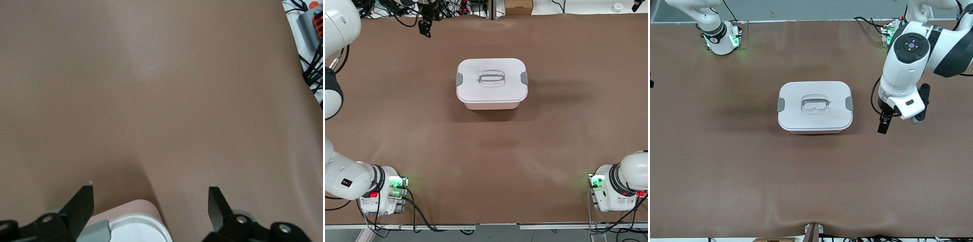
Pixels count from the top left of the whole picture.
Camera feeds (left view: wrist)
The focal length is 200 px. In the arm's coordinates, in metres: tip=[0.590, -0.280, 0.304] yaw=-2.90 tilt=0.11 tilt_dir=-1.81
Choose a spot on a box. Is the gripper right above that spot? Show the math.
Box: at (132, 224)
Going straight down, the gripper lands at: (153, 149)
Error right in the picture ≈ -0.034 m
Error up in the picture ≈ -0.101 m
Picture right, in the arm's axes = (cos(yaw), sin(yaw)) = (cos(-2.90), sin(-2.90)) = (-0.971, -0.239)
Picture up, in the arm's axes = (-sin(yaw), cos(yaw)) = (0.239, -0.971)
Move = error right × picture right + error up × picture up = -0.034 × (-0.971, -0.239) + (-0.101) × (0.239, -0.971) = (0.009, 0.106) m
New position = tip + move = (0.590, -0.280) + (0.009, 0.106) = (0.599, -0.174) m
Length of the move = √(0.009² + 0.106²) = 0.106 m
Lined up (within 0.02 m)? 0.106 ≥ 0.02, so no
